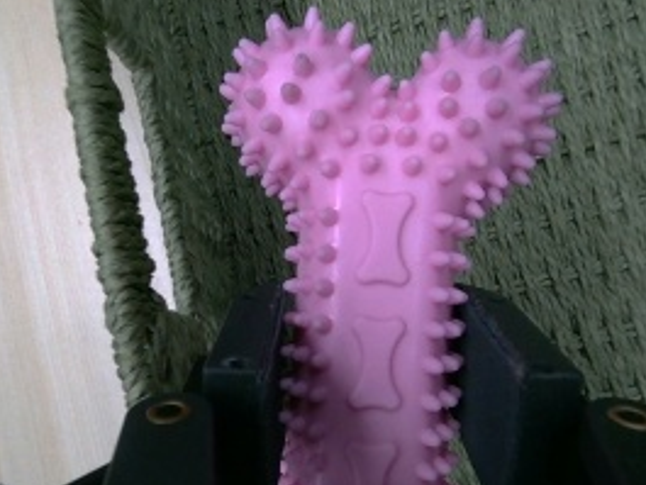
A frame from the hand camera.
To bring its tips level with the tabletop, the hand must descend twelve centimetres.
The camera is twenty-three centimetres above the tabletop.
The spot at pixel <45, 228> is zero centimetres above the tabletop.
